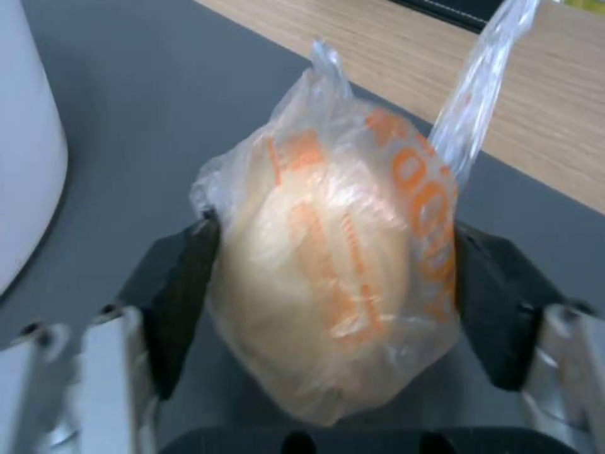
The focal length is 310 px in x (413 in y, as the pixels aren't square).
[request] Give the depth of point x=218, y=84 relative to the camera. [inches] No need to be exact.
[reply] 9 inches
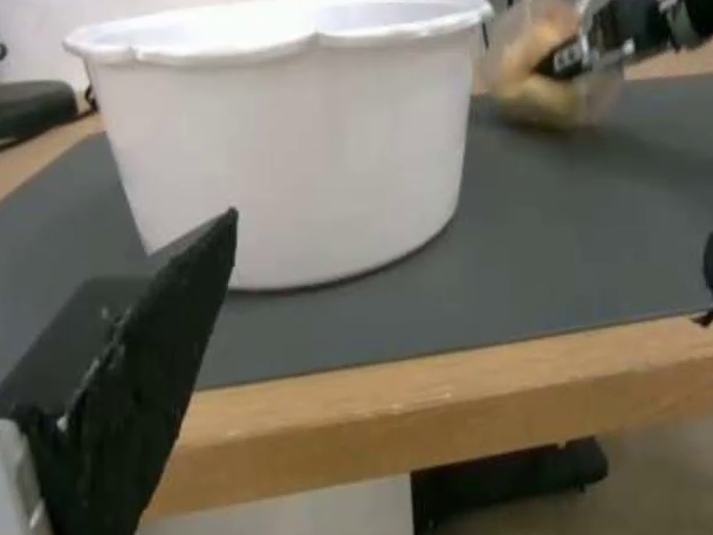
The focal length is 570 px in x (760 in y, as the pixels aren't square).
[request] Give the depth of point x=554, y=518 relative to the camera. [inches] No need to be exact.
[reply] 47 inches
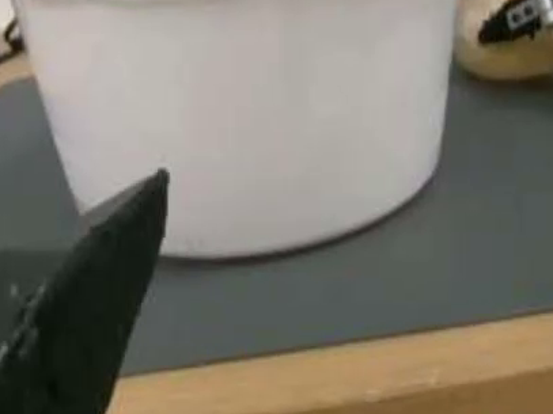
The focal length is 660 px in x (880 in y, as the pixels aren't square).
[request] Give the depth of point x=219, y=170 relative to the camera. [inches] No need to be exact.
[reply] 11 inches
